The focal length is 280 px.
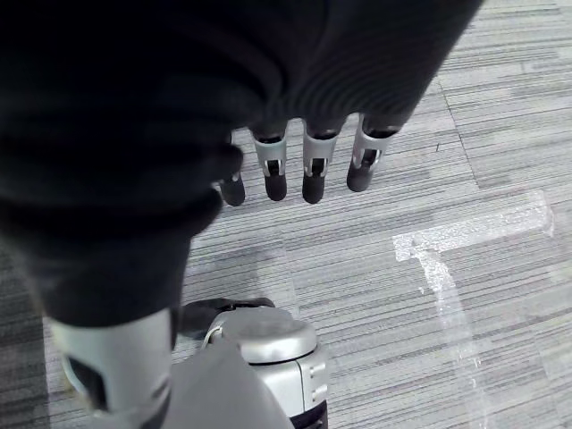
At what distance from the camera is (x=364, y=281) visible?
56.2 centimetres

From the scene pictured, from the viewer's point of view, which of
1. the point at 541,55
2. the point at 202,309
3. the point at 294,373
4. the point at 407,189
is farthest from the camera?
the point at 541,55

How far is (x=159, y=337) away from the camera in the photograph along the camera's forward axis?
2.55 inches

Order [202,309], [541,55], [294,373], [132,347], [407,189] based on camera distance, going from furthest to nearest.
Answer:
[541,55], [407,189], [202,309], [294,373], [132,347]

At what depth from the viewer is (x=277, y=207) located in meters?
0.586

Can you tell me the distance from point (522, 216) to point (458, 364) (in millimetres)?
348

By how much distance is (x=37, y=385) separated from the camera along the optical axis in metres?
0.476

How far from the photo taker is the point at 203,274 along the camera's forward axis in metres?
0.537

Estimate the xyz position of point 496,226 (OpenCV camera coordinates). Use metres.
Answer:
(0.477, -0.003, 0.602)

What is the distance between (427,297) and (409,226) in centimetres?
14.5

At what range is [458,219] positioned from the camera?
0.603m

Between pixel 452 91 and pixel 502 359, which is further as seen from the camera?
pixel 452 91

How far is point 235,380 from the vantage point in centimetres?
15.1

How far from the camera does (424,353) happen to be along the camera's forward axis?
0.533 meters

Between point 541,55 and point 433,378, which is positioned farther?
point 541,55

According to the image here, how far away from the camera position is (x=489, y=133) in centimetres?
65.7

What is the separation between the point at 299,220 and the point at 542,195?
0.550 metres

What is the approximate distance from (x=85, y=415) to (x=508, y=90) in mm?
1120

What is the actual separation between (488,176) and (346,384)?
54.2 cm

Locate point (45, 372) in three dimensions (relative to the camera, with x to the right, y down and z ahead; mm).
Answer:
(-388, 247, 481)

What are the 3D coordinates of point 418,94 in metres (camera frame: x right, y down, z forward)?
(0.048, -0.044, 0.093)

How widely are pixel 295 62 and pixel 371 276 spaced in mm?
555

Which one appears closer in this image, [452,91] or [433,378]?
[433,378]
